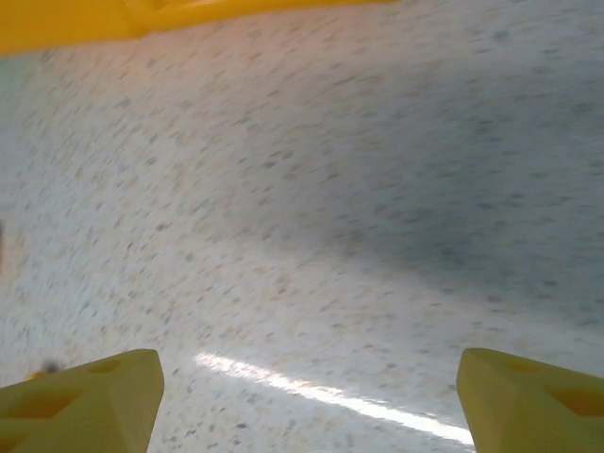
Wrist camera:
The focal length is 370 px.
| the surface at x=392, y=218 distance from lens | 16.1 cm |
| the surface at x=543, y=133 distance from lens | 14.2 cm |
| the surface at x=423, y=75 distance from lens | 15.6 cm |
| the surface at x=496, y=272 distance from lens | 14.7 cm |
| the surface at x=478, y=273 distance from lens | 14.9 cm |
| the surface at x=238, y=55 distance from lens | 18.5 cm |
